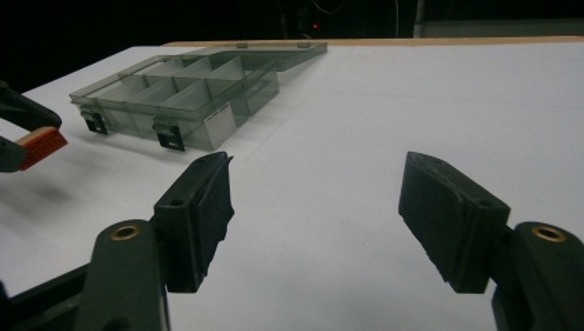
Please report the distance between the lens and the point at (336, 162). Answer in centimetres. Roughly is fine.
23 cm
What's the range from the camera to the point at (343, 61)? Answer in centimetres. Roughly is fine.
40 cm
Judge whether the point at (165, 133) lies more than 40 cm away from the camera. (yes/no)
no
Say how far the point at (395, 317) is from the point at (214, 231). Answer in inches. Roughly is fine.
4 in
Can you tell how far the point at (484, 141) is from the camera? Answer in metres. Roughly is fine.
0.22 m
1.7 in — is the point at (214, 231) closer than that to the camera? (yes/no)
no
